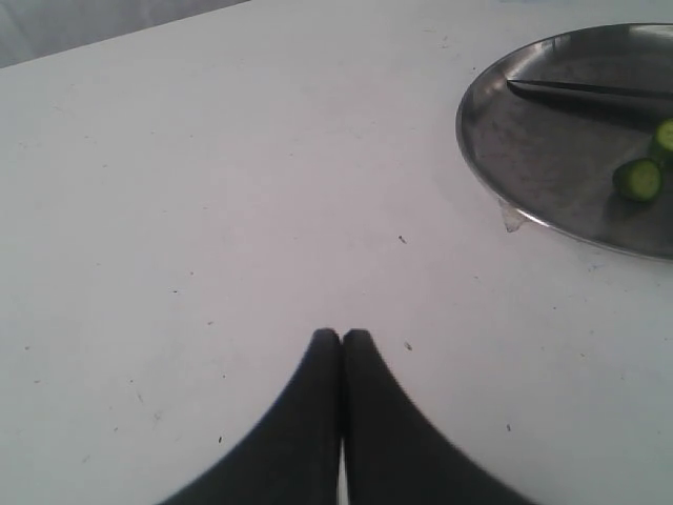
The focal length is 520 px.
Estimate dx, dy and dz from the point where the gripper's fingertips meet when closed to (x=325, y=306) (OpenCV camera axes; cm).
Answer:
(-0.7, 0.8, 14.8)

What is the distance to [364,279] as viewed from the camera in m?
0.28

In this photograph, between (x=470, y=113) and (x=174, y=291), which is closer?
(x=174, y=291)

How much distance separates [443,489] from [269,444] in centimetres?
2.4

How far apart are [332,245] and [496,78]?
0.21m

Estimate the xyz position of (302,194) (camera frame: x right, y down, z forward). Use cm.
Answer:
(-2.2, -2.3, 34.2)

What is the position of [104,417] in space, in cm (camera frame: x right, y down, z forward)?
(-10.7, 8.7, 24.2)

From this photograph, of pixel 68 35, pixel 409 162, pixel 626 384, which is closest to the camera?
pixel 626 384

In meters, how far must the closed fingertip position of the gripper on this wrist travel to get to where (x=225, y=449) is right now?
0.13

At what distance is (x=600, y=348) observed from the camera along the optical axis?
0.739 ft

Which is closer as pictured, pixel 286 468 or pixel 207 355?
pixel 286 468

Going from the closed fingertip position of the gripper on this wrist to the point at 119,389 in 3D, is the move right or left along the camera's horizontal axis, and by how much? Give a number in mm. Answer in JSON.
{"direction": "left", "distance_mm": 106}

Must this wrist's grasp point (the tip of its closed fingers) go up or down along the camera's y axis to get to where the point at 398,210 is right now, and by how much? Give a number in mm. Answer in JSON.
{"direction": "up", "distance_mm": 43}

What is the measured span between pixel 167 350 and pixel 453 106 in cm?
26.2

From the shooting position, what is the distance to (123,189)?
385 mm

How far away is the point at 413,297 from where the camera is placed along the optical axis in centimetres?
26.3

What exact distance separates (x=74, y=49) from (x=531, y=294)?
0.63 m

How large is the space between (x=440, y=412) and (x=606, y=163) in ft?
0.63

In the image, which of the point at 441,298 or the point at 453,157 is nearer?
the point at 441,298

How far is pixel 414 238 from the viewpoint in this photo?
29.4 cm

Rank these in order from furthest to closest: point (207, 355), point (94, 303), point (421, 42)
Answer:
point (421, 42), point (94, 303), point (207, 355)

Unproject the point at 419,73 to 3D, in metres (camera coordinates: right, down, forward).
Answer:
(0.070, -0.130, 0.433)

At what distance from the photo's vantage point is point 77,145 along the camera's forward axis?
451 millimetres

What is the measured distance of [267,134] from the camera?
40.6cm

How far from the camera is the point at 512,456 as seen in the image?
0.20 meters

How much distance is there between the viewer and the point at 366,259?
28.8cm

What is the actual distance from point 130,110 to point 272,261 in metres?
0.27
